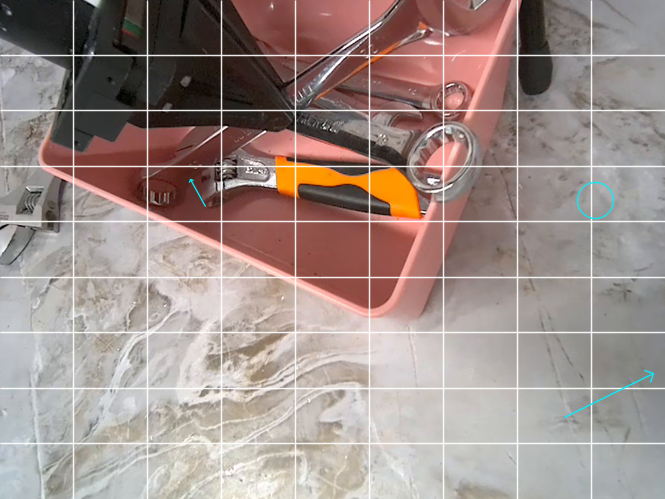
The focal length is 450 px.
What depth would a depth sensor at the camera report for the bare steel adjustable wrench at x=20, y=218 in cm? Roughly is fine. roughly 38 cm
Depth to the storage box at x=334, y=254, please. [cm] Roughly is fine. roughly 28 cm
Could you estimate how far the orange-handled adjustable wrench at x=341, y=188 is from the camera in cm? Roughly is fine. roughly 28 cm
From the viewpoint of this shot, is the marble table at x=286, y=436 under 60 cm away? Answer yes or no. yes
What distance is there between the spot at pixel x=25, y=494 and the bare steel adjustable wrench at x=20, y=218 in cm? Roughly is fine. roughly 19 cm
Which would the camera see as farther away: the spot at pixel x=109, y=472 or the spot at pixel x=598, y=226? the spot at pixel x=109, y=472
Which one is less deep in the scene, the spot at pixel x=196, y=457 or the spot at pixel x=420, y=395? the spot at pixel x=420, y=395
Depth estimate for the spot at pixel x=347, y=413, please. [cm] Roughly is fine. roughly 25 cm
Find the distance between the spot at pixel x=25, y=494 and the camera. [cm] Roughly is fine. roughly 32 cm
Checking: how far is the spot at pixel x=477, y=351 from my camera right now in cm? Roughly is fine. roughly 24 cm
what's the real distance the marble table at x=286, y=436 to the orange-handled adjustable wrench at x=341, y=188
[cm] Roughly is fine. roughly 14 cm
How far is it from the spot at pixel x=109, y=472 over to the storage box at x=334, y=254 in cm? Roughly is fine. roughly 20 cm
